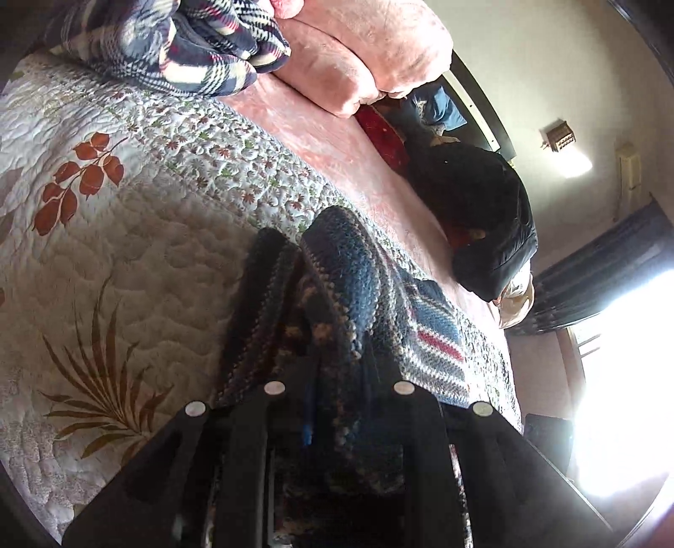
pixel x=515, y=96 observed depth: 1074 millimeters
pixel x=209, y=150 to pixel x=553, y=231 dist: 2987 millimeters
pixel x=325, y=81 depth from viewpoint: 385 millimeters
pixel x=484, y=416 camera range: 62 millimeters
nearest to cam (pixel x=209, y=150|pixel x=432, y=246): pixel x=209, y=150
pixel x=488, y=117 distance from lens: 1216 millimeters
